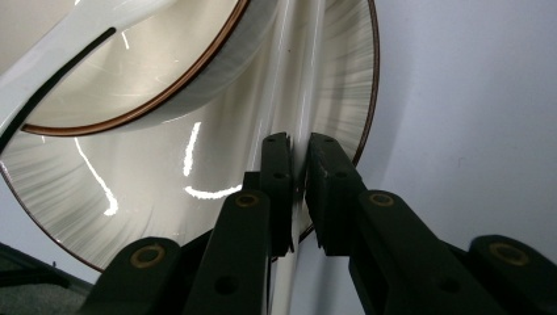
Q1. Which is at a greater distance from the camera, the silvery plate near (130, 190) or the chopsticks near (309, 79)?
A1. The silvery plate

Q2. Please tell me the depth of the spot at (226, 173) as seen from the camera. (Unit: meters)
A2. About 0.138 meters

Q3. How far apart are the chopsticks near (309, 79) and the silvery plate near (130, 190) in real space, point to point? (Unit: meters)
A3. About 0.108 meters

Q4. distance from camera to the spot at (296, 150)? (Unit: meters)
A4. About 0.105 meters

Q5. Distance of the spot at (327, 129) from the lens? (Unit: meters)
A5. About 0.104 meters

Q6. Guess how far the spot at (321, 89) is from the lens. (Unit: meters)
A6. About 0.109 meters

